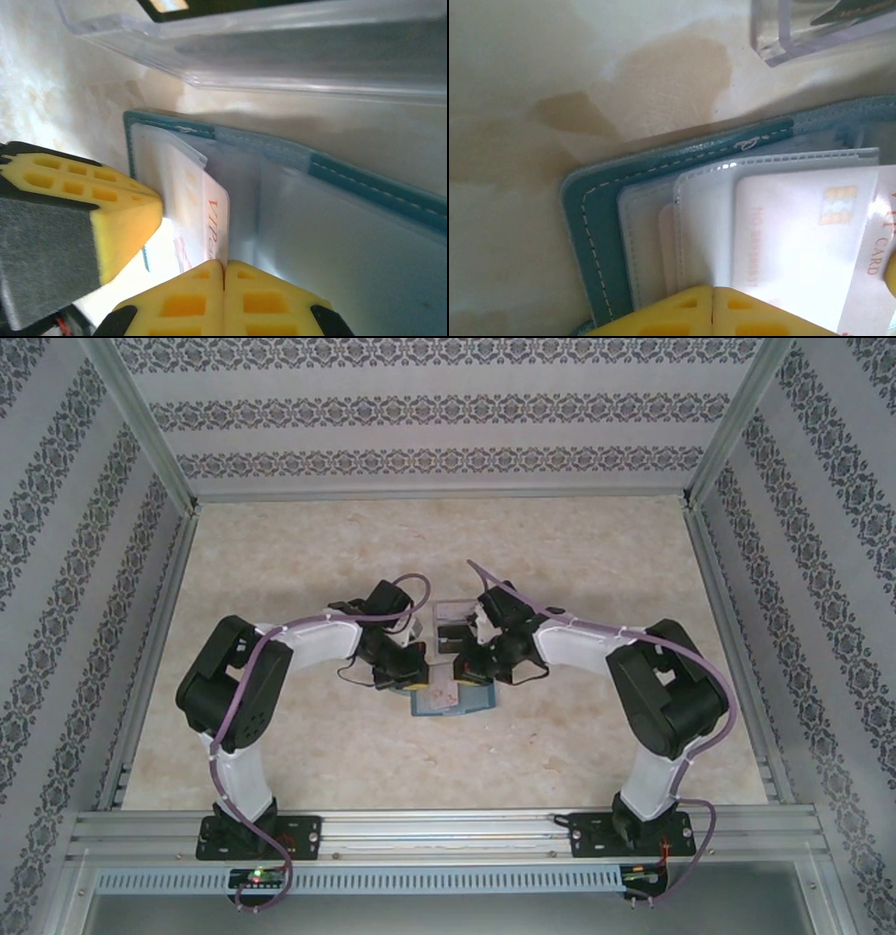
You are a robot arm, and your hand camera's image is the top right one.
1. The open card holder near (596, 227) within 3in of the fingers' ends?
yes
2. Shift needed to aim at the pale card near (804, 227), excluding any forward motion?
Go 0.9in to the right and 0.8in up.
3. What's the z-distance of the pale card near (804, 227) from the camera?
Approximately 3.6in.
